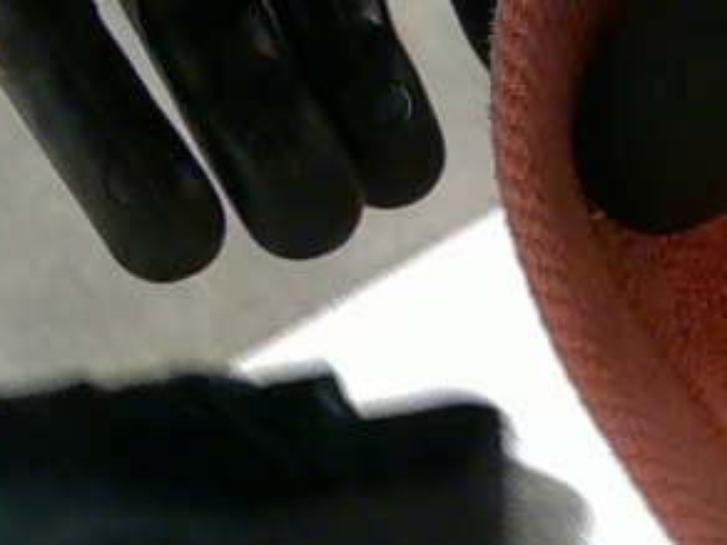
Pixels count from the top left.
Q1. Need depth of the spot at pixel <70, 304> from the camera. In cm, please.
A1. around 59.9 centimeters

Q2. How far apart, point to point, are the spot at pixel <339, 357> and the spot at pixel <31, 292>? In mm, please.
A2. around 188 millimeters

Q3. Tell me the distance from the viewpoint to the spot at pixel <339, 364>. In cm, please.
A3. around 56.3 centimeters

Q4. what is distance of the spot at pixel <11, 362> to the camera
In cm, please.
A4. around 59.6 centimeters

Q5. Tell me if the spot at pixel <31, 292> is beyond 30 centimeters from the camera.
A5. yep

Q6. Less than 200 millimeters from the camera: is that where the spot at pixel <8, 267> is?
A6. nope

